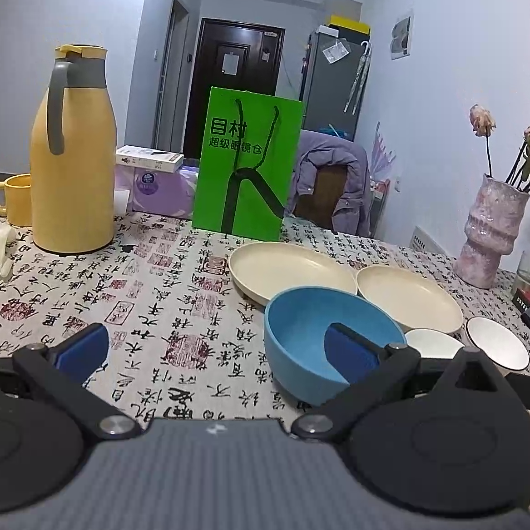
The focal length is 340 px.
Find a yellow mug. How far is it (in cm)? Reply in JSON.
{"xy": [18, 205], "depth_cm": 53.1}
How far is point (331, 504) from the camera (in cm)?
3.7
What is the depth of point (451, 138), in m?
1.280
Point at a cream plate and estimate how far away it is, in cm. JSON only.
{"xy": [265, 269], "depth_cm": 54.2}
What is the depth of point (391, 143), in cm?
201.2
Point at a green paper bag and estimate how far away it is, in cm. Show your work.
Position in the image: (250, 131)
Opposite edges: (201, 156), (291, 172)
Apparent size = sqrt((291 - 201)^2 + (172 - 156)^2) = 91 px
Real size ≈ 16.6 cm
Depth = focal length * real size / apparent size = 340 * 16.6 / 91 = 62.0 cm
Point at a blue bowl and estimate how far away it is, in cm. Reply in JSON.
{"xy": [298, 316], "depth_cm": 35.5}
